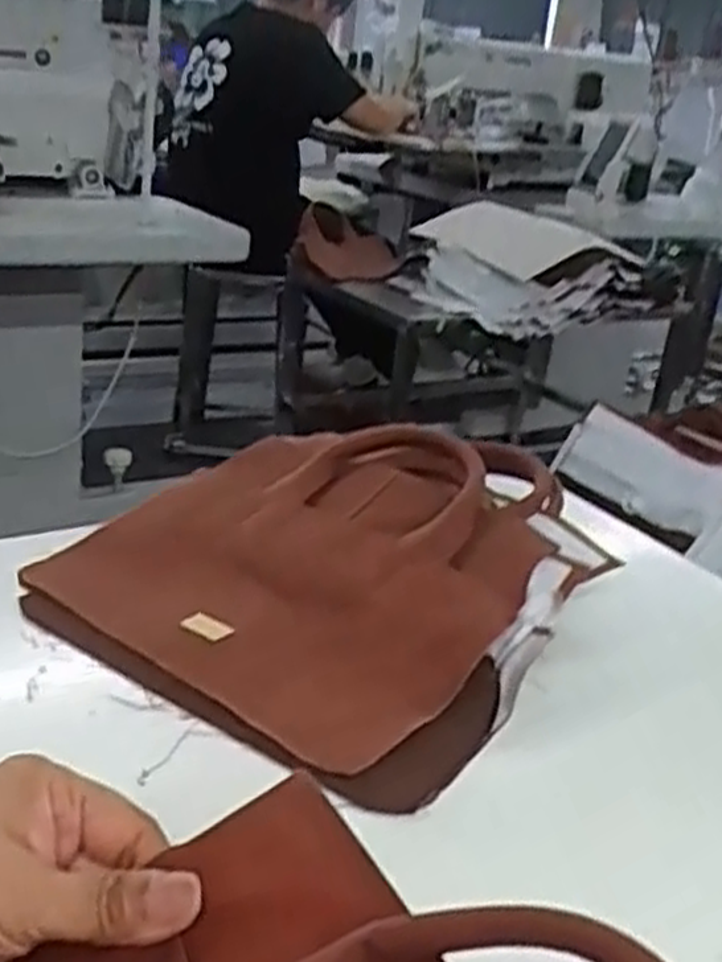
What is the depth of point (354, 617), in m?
0.590
